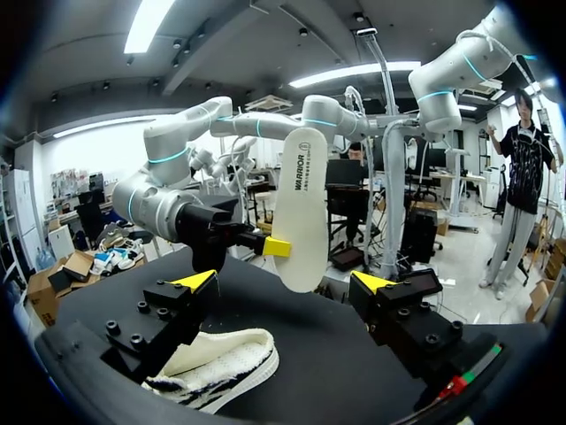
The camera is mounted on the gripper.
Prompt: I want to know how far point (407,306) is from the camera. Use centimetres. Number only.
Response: 6.1

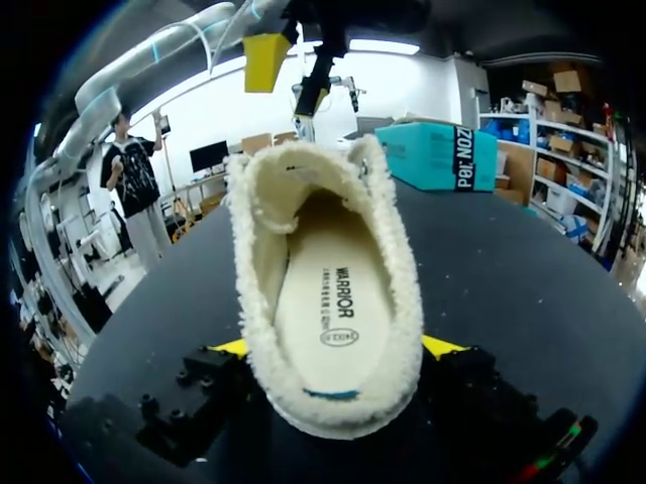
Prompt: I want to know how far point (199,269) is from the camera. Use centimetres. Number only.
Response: 20.8

